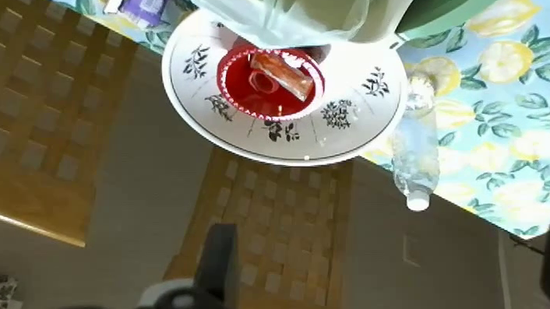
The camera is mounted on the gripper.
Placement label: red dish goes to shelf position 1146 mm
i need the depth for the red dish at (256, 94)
Roughly 84.5 centimetres.
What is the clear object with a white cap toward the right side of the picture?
A plastic bottle
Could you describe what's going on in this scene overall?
The camera looks down at a table covered with a lemon-patterned cloth, where a white plate with dark plant drawings holds a red dish. A clear bottle lies nearby, and other containers are partly visible at the top edge. Below the table there are woven brown surfaces and a plain floor, with a dark gripper part at the bottom.
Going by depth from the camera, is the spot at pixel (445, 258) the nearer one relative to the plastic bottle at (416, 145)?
No.
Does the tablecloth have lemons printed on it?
Yes, the tablecloth has a lemon pattern.
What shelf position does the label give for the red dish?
1146 mm
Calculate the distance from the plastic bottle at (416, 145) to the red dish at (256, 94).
Roughly 24.4 centimetres.
